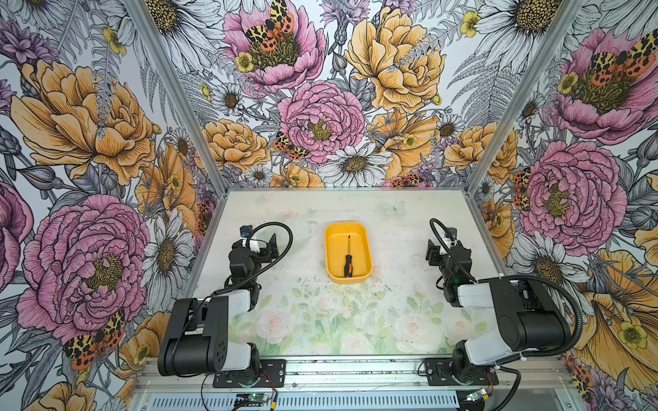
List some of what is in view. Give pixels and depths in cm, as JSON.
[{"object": "orange black handled screwdriver", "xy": [349, 267], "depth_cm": 93.9}, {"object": "yellow plastic bin", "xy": [336, 237], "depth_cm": 105.3}]
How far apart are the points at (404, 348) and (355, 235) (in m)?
0.436
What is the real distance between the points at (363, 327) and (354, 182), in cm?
66.6
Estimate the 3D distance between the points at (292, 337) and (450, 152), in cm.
96.3
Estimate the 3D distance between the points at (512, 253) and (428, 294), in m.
0.384
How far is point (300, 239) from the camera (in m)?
1.066
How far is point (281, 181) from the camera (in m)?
1.254
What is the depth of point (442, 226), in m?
0.769
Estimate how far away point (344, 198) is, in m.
1.215
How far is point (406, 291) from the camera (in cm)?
92.9
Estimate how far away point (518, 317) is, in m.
0.464
